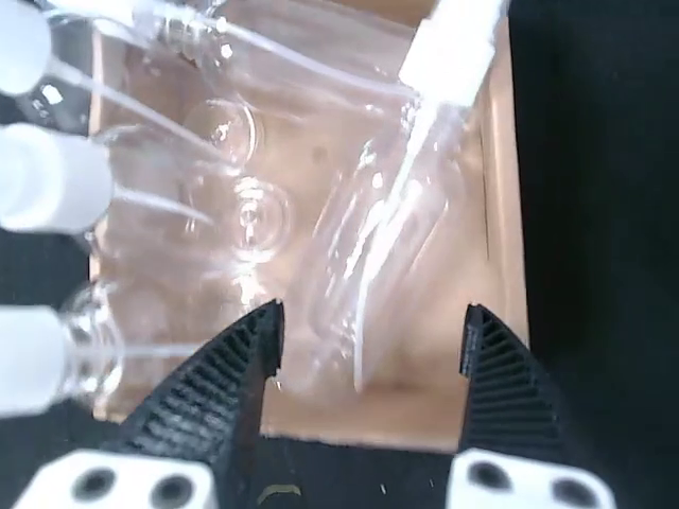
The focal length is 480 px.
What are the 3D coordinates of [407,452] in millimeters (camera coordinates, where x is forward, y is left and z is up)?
(197, -30, -83)

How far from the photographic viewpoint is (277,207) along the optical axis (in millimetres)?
211

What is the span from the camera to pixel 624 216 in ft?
0.564

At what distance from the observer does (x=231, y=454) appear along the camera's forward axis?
8.2 centimetres

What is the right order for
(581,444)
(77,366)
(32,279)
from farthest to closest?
(32,279) > (77,366) > (581,444)

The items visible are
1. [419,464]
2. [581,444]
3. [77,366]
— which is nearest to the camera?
[581,444]

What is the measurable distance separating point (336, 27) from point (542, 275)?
0.404ft

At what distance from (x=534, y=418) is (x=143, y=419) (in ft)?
0.235

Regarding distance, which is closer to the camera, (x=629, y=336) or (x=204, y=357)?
(x=204, y=357)

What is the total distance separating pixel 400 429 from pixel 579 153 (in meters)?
0.117

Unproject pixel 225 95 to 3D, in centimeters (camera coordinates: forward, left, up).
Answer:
(21.4, 4.8, 6.8)

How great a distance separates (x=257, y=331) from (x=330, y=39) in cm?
13.0

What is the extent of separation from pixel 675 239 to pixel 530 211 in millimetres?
48

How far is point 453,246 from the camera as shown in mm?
187

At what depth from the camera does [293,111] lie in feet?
0.682

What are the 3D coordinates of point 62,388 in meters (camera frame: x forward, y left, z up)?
(0.114, 0.064, -0.033)

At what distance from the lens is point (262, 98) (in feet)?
0.682

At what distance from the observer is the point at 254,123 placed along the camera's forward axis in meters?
0.212

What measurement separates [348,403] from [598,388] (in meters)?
0.091

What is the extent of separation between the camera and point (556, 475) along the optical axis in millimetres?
76

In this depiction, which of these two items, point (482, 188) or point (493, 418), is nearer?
point (493, 418)

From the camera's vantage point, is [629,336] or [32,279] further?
[32,279]

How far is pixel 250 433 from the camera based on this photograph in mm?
95
